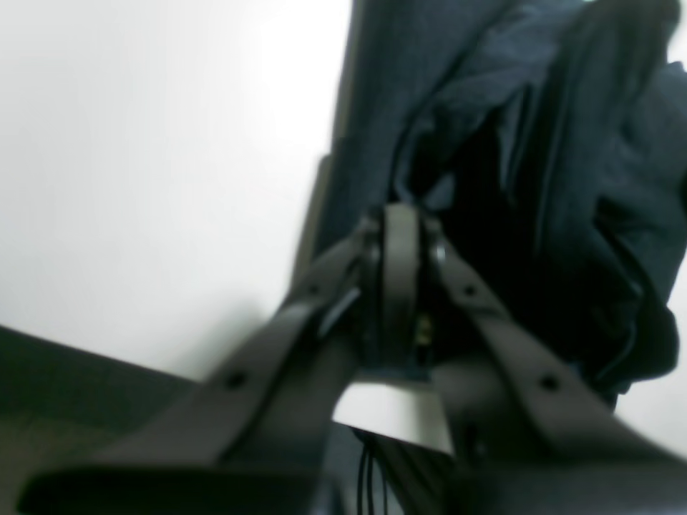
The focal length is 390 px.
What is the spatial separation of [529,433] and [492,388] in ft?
0.042

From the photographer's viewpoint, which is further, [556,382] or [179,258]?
[179,258]

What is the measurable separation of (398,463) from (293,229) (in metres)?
0.418

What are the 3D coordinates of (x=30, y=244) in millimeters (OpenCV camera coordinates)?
(-116, -5, 161)

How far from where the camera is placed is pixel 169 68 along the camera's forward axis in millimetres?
164

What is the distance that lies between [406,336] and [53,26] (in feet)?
0.557

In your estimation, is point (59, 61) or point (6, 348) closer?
point (59, 61)

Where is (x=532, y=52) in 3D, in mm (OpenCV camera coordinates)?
(91, -99, 177)

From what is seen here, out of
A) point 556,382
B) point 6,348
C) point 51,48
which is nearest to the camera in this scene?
point 556,382

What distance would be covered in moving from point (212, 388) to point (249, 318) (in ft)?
0.380

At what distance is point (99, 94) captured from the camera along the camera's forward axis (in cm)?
16.0

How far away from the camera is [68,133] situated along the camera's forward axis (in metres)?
0.160

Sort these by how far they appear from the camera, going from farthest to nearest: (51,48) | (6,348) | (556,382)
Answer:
(6,348) → (51,48) → (556,382)

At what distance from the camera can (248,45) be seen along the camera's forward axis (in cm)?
16.9

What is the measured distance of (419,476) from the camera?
0.442 metres

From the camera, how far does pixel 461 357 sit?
0.081 metres

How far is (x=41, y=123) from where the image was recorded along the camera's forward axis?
0.517ft

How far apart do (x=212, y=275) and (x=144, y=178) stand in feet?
0.152

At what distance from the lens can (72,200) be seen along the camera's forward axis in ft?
0.532

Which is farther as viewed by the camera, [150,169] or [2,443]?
[2,443]

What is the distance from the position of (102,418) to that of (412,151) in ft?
3.465

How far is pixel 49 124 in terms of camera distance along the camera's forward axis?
0.519 ft

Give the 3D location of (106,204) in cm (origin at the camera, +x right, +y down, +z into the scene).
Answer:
(-9.1, -2.0, 16.5)
